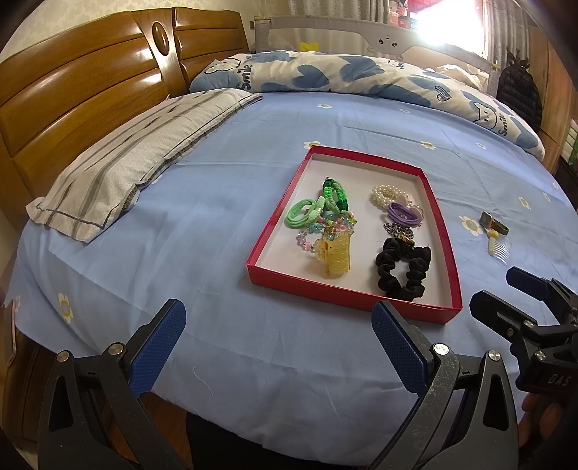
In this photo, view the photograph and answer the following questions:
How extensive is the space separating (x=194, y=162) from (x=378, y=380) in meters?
0.454

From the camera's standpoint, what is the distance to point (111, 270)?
22.7cm

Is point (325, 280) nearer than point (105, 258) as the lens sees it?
Yes

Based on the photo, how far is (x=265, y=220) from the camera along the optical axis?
0.280 meters

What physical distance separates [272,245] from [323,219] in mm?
72

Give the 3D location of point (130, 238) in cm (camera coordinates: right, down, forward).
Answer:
(-21.0, 0.0, 26.6)

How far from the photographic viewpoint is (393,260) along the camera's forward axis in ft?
0.714

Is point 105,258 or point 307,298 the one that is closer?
point 307,298

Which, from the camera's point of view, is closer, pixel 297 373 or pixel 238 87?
pixel 297 373

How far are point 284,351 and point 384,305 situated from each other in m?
0.106

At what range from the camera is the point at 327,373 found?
6.05 inches

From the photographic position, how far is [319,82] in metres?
0.730

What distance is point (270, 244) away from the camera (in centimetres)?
24.6

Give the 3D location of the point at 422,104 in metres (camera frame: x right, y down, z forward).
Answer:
(0.602, -0.561, 0.668)

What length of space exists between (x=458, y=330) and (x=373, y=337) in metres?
0.101

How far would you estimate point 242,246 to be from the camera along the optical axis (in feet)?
0.823

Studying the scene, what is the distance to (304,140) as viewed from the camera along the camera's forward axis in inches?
17.67
